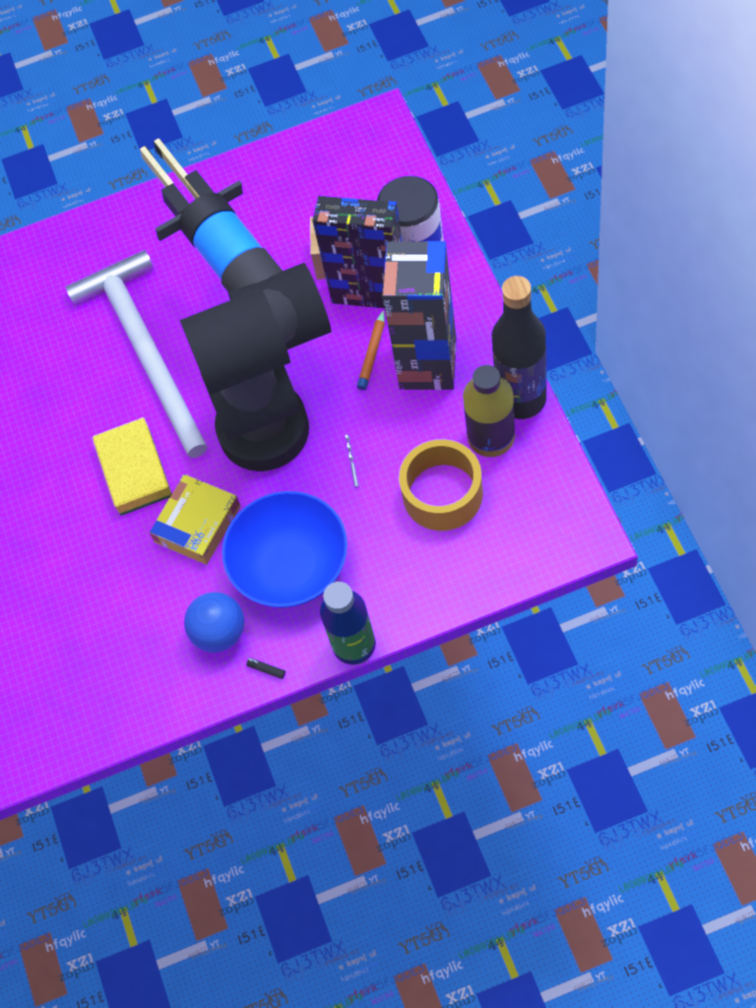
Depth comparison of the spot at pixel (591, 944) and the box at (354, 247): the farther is the spot at pixel (591, 944).
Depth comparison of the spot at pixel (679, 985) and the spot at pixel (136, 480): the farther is the spot at pixel (679, 985).
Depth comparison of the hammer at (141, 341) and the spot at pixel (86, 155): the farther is the spot at pixel (86, 155).
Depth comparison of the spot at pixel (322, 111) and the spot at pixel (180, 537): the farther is the spot at pixel (322, 111).
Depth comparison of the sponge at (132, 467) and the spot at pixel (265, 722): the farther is the spot at pixel (265, 722).
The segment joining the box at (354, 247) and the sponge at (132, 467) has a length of 0.36 metres.
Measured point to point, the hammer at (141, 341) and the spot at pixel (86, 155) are 1.45 metres apart.
